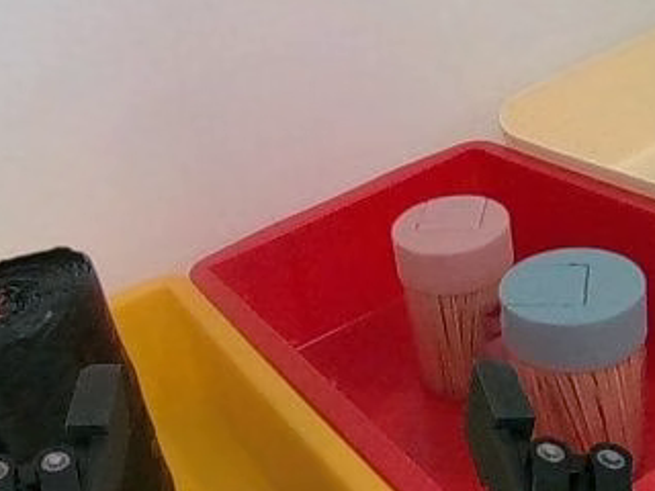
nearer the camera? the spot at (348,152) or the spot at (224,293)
Should be the spot at (224,293).
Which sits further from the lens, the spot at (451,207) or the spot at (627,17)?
That's the spot at (627,17).
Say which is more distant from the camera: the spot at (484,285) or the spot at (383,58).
The spot at (383,58) is deeper.
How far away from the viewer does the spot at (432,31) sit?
Its depth is about 51.0 cm.
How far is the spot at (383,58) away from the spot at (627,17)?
Around 20.4 cm.
